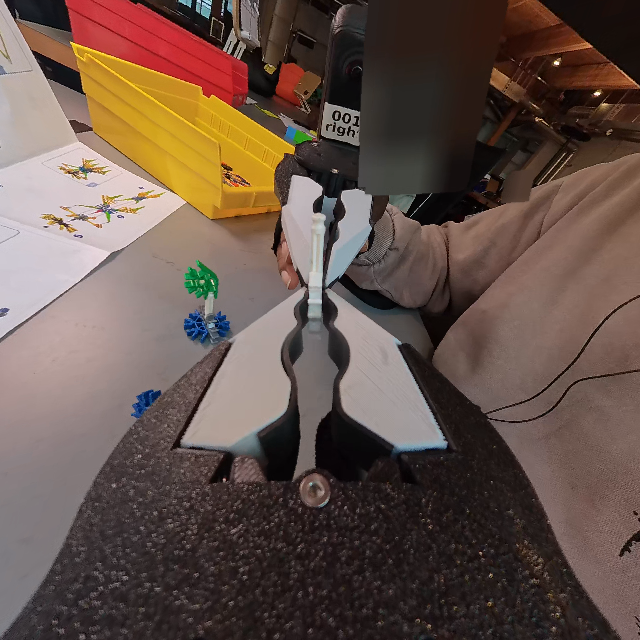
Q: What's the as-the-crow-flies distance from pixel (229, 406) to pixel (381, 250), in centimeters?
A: 30.8 cm
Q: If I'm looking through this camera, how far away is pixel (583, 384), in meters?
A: 0.217 m
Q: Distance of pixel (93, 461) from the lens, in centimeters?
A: 14.7 cm
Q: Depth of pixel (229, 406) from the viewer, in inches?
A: 2.9 in
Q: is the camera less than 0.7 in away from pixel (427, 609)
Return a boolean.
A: False
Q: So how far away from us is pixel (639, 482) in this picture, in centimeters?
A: 17.6 cm
